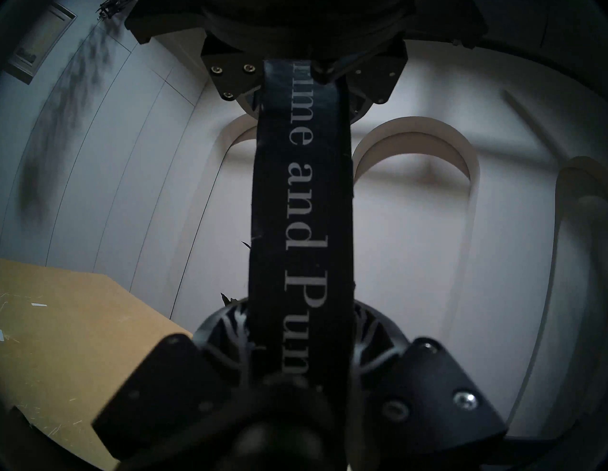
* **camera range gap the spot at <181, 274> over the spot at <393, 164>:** 1.3 feet
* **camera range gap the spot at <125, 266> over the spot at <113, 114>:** 1.3 feet
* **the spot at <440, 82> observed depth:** 4.8 feet
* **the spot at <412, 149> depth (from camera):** 5.3 feet
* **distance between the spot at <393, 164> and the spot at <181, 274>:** 6.6 feet
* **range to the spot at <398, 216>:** 5.1 feet
